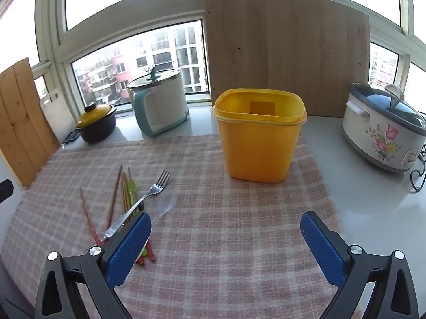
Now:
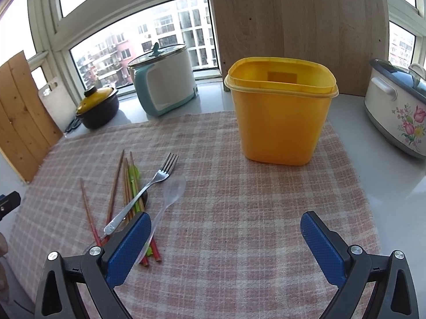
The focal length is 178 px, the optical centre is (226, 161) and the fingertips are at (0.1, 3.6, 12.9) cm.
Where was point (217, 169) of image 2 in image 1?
[204, 185]
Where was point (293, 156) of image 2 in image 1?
[269, 175]
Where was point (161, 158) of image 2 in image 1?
[156, 174]
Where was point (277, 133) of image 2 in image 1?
[254, 155]
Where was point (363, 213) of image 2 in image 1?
[333, 222]
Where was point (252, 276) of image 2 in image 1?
[232, 273]
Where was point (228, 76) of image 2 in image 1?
[214, 107]
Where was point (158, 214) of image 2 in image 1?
[153, 221]
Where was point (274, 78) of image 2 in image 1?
[255, 107]
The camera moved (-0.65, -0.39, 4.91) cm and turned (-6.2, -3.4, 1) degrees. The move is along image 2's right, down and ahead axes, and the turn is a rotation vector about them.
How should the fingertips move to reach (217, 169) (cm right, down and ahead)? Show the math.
Match in image 1: (204, 185)
Lens distortion: small
Corrected for the turn = (204, 185) rotated by (6.2, 3.4, -1) degrees = (215, 166)
Parallax in y = 166 − 169 = -3 px, too small to triangulate
Depth by eye ≈ 28.8 cm
Right of the camera = (x − centre x) × depth / focal length = (217 − 226) × 28.8 / 178 = -1.5 cm
Down from the camera = (y − centre y) × depth / focal length = (169 − 161) × 28.8 / 178 = 1.3 cm
From the fingertips = (right, down, depth) − fingertips = (-1.5, 1.3, 28.8) − (0.1, 3.6, 12.9) = (-1.6, -2.3, 15.9) cm
Between the fingers? no
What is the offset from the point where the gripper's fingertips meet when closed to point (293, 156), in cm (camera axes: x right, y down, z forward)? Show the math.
Match in image 1: (269, 175)
Lens distortion: too large to triangulate
Depth by eye ≈ 25.4 cm
Right of the camera ≈ 10.0 cm
Down from the camera ≈ -0.7 cm
From the fingertips = (right, down, depth) − fingertips = (10.0, -0.7, 25.4) − (0.1, 3.6, 12.9) = (9.9, -4.3, 12.5) cm
Between the fingers? no
